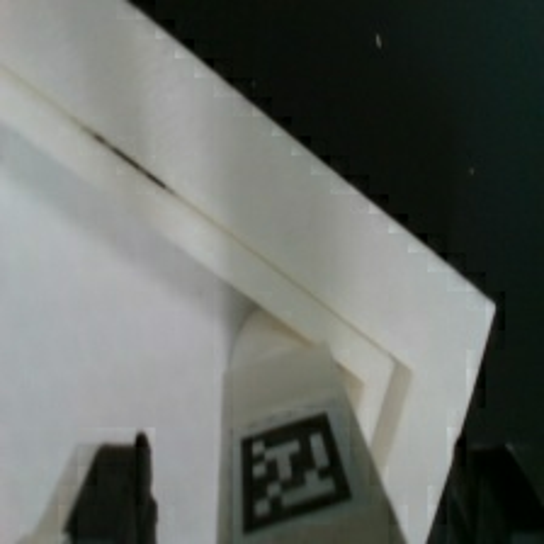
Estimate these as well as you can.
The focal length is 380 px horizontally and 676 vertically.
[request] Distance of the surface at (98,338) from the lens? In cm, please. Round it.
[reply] Roughly 13 cm.
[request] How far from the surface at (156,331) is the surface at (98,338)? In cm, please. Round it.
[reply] Roughly 2 cm.
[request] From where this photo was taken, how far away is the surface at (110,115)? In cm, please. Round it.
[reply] Roughly 10 cm.
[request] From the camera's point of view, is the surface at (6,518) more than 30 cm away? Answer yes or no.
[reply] No.
